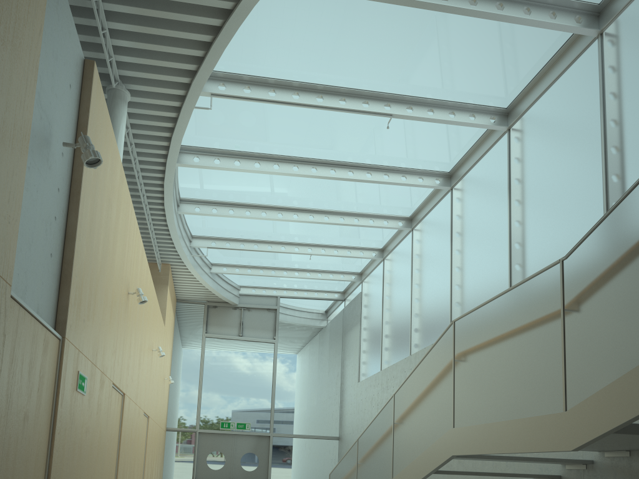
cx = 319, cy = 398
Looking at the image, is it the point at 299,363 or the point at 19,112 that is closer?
the point at 19,112

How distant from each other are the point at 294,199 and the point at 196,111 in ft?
9.46

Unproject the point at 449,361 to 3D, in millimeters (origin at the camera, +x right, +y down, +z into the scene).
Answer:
(1218, -344, 4962)

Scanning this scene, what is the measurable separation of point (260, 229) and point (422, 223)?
330 cm

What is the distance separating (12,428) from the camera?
2790 millimetres

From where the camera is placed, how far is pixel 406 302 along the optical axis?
1058cm

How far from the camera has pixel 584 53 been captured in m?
5.79

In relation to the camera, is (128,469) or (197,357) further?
(197,357)

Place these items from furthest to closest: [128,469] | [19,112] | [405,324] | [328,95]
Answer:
[405,324], [128,469], [328,95], [19,112]

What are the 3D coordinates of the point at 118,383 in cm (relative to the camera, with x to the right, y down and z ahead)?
(-222, -16, 588)

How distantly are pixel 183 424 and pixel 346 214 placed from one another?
7.06 meters

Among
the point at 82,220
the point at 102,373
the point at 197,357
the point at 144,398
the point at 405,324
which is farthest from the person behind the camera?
the point at 197,357

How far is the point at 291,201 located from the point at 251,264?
3.55 m

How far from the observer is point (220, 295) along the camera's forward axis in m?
13.8

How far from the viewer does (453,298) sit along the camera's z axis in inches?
336

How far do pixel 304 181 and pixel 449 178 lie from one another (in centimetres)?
244

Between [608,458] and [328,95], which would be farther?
[328,95]

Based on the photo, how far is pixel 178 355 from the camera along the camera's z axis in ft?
46.8

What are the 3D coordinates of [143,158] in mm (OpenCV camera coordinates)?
(-2410, -3282, 7246)

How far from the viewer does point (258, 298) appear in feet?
49.0

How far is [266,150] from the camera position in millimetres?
8009

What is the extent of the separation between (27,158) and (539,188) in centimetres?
577

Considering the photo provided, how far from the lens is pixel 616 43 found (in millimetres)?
5327
